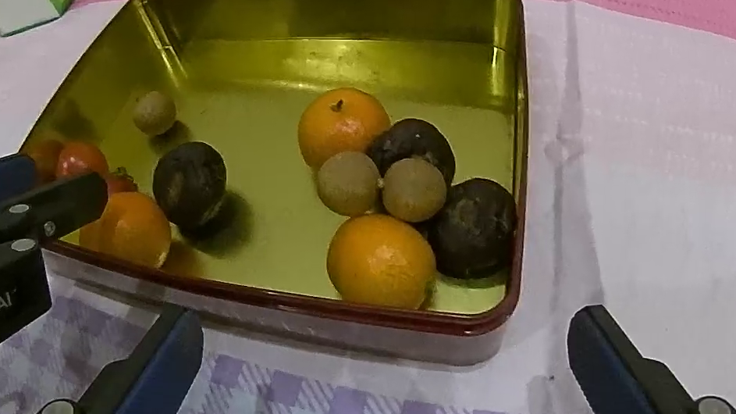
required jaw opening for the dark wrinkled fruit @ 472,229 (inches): 1.3
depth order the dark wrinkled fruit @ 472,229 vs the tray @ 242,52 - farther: tray
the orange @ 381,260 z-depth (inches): 6.3
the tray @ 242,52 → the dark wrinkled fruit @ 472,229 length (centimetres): 19.2
